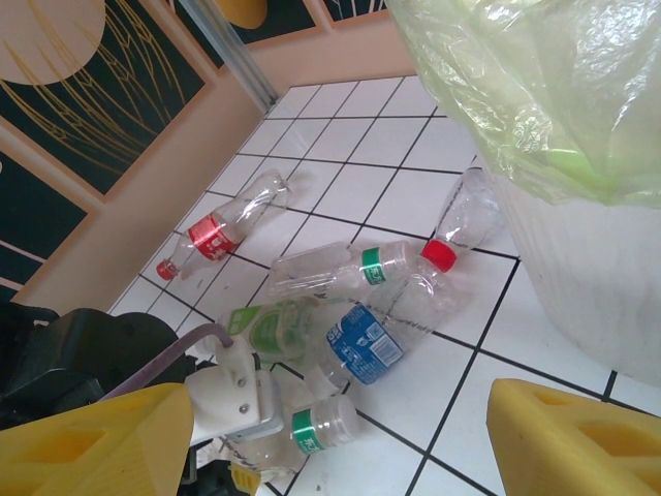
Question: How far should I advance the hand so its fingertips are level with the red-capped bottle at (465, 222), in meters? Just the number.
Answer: 0.347

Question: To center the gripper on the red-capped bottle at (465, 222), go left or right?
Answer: right

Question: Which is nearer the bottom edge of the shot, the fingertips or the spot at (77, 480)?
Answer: the spot at (77, 480)

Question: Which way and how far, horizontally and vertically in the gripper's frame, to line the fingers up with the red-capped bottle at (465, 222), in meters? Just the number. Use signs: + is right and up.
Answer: (0.145, -0.098)

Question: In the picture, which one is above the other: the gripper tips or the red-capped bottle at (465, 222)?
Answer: the red-capped bottle at (465, 222)

